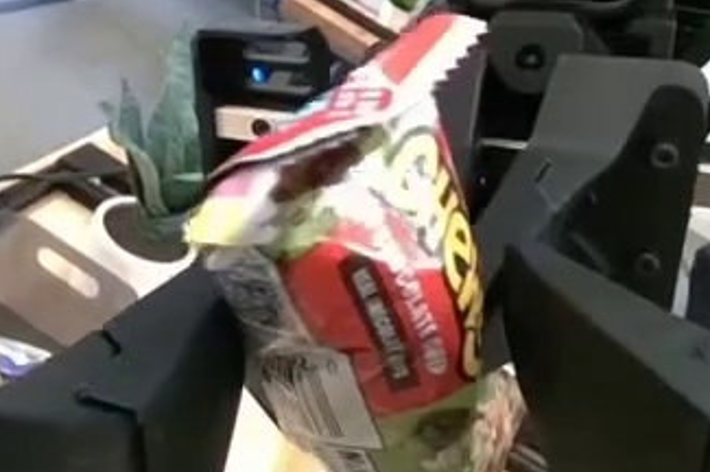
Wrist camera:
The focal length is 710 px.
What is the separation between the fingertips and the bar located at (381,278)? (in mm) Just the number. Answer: 28
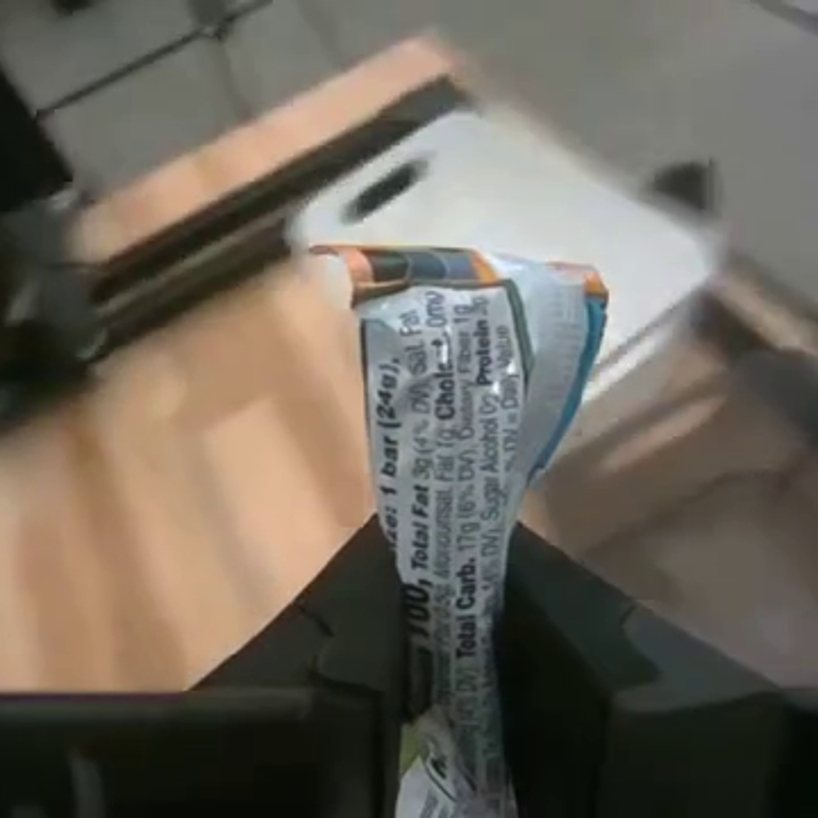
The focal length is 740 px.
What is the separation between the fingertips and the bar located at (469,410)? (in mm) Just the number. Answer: 32
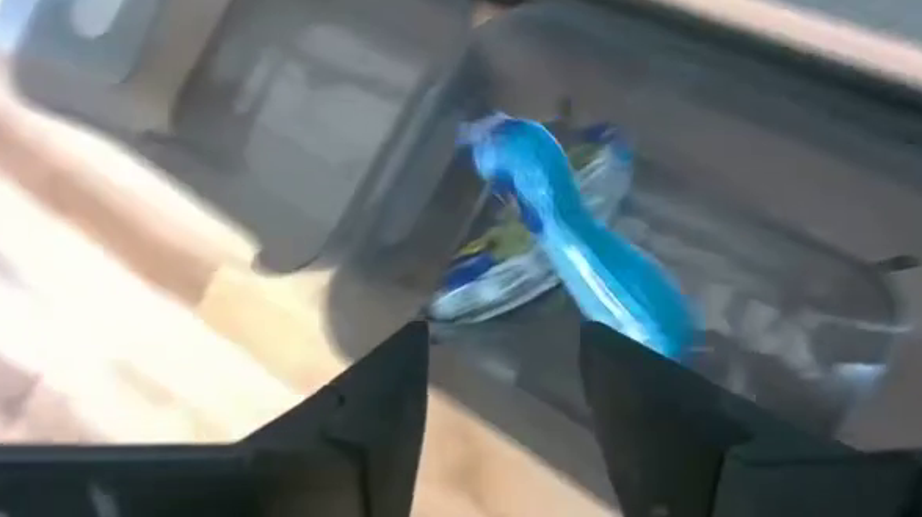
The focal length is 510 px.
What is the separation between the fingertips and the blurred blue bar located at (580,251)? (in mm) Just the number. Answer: 87
